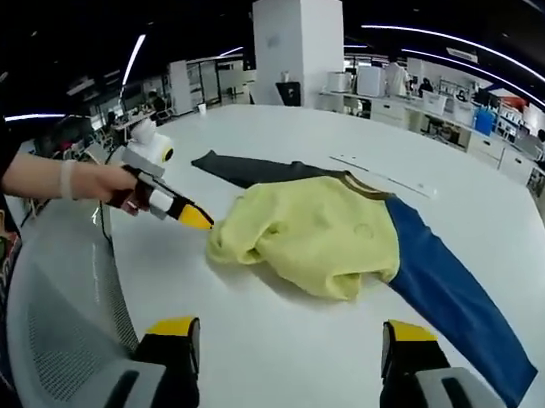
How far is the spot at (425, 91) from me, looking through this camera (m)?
1.51 m.
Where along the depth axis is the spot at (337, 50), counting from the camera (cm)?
258 cm.
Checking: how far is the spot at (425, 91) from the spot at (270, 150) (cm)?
204 cm.
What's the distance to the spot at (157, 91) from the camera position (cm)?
462 cm.
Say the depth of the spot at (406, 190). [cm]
40 cm.
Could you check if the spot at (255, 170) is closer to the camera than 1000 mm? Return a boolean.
True
